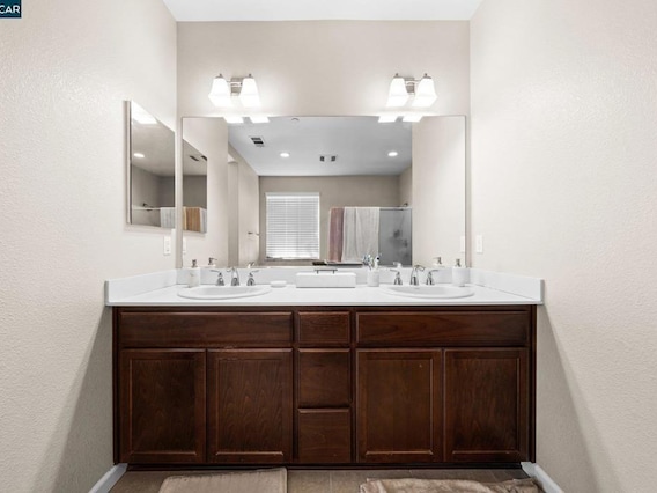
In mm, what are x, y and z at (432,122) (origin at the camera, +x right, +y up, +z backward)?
(689, 831, -2321)

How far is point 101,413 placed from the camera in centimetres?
151

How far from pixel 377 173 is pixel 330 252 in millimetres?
622

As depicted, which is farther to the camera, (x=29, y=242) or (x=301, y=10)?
(x=301, y=10)

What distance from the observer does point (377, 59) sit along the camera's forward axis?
7.46 ft

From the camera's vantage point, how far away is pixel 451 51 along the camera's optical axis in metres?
2.29

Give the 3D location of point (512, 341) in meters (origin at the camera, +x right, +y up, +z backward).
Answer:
(0.88, -0.46, -1.68)

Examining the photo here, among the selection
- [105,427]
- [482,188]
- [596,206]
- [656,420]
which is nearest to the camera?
[656,420]

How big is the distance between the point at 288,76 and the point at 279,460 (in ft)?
7.27

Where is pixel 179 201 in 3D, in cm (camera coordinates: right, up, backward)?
(-99, 30, -226)

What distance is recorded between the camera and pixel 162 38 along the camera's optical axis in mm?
2058

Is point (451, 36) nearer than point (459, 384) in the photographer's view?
No

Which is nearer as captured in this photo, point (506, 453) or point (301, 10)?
point (506, 453)

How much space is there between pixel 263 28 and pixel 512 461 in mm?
2827

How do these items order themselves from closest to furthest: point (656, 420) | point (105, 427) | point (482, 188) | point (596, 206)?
point (656, 420), point (596, 206), point (105, 427), point (482, 188)

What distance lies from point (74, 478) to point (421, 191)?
2307 millimetres

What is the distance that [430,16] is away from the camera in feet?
7.36

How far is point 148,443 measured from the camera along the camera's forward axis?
1606 millimetres

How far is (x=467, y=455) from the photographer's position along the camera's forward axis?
1.65 metres

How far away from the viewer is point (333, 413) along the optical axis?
164 cm

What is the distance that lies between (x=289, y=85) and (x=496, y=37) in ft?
4.08

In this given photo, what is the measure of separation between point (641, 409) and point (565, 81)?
1.24 meters

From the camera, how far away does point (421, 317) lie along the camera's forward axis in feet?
5.47
